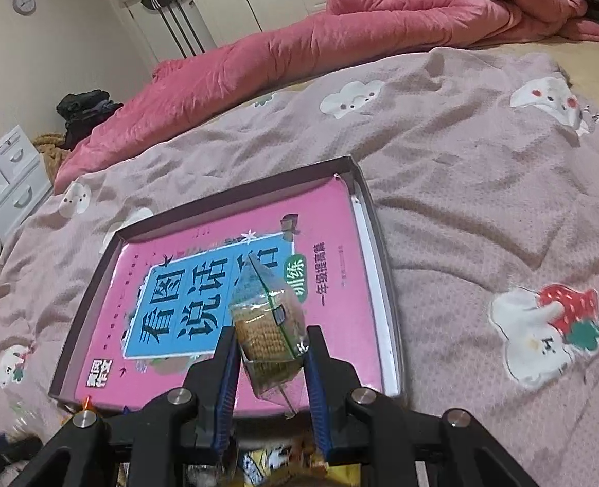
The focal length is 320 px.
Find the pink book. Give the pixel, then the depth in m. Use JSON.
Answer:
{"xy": [184, 254], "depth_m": 0.326}

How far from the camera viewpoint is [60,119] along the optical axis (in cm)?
171.0

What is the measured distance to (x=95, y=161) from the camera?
633 mm

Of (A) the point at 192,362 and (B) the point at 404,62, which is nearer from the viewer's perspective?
(A) the point at 192,362

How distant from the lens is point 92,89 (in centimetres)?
203.1

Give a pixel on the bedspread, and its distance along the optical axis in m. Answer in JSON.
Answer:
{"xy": [508, 203], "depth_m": 0.217}

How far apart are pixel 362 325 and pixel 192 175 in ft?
1.121

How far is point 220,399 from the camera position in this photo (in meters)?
0.077

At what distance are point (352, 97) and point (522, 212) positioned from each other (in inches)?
11.80

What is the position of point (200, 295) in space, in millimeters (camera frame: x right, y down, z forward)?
(-89, 47, 274)

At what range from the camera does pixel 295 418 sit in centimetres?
16.5

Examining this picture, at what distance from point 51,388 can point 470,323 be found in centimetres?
35.6

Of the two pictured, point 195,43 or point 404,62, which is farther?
point 195,43

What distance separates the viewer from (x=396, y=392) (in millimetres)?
146

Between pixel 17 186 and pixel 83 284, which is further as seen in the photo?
pixel 17 186

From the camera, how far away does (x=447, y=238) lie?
8.86 inches

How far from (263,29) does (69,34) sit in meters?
1.700

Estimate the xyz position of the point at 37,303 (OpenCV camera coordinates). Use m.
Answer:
(-0.400, 0.090, 0.355)

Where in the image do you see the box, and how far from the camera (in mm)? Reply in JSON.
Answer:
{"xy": [373, 223], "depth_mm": 235}

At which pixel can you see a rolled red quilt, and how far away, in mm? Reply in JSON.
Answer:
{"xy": [379, 18], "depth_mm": 564}

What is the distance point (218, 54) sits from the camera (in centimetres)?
73.1
